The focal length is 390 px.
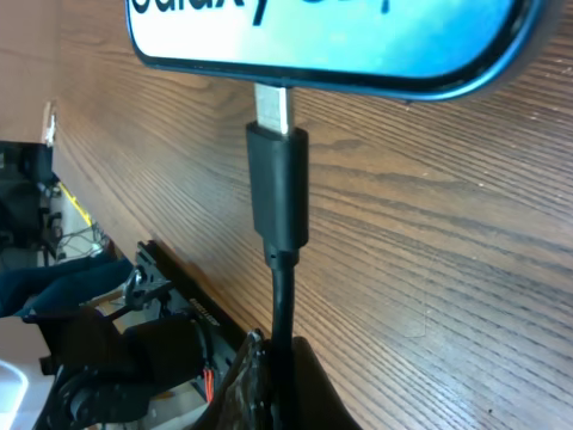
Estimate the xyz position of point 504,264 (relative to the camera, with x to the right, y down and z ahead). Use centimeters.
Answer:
(11.8, 2.7, 20.8)

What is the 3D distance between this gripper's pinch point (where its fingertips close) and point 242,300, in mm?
275

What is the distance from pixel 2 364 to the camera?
230 millimetres

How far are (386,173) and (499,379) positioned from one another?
0.14 m

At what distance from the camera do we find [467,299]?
0.22m

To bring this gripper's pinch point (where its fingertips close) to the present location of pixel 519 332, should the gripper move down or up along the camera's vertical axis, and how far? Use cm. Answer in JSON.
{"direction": "down", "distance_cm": 2.8}

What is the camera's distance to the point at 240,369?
0.07 m

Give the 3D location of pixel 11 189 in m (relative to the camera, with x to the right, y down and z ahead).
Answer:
(-2.207, -0.207, 3.085)

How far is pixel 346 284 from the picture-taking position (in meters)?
0.28

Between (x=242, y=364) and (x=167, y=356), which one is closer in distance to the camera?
(x=242, y=364)

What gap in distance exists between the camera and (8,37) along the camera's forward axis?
608 millimetres

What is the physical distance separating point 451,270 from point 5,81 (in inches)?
28.64

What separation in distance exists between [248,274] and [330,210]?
11.1cm

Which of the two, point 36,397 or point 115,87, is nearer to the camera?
point 36,397

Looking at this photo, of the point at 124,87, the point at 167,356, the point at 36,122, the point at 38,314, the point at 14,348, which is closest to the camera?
the point at 14,348

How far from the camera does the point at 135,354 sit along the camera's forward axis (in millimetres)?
313

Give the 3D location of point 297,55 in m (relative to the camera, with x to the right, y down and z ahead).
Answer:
(0.002, -0.021, 0.051)

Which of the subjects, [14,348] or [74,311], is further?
[74,311]

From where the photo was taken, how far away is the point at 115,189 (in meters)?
0.54

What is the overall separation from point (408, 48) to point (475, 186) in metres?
0.20

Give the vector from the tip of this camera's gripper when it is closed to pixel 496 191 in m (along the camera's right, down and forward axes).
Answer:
(0.113, -0.047, 0.113)

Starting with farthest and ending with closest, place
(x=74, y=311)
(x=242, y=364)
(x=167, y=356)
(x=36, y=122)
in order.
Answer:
(x=36, y=122) > (x=167, y=356) > (x=74, y=311) > (x=242, y=364)

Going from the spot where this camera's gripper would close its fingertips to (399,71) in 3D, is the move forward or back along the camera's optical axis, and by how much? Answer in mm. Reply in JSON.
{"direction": "back", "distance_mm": 53}

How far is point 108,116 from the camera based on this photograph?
21.16 inches

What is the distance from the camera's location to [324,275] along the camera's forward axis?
29.4 cm

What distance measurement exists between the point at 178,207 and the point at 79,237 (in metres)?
2.64

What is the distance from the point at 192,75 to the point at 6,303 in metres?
1.64
